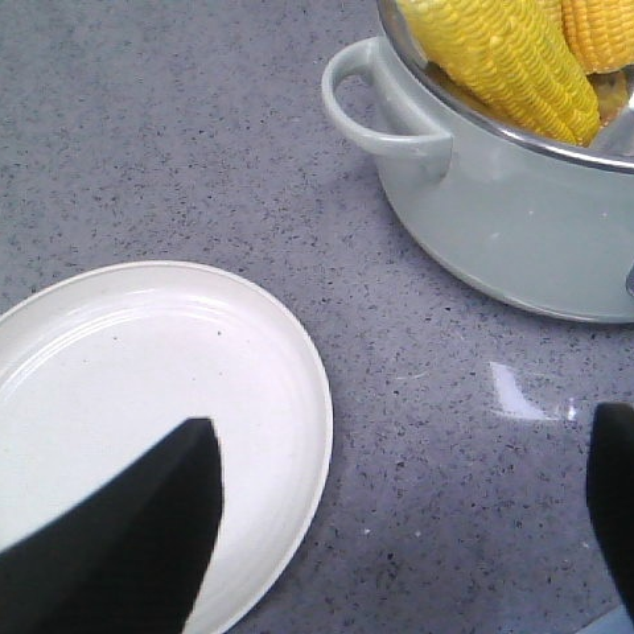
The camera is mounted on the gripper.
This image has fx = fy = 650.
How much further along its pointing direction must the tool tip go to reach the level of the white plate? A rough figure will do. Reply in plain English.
I'd say 21 cm.
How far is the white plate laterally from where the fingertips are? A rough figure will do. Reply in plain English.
For the white plate: 14 cm to the left.
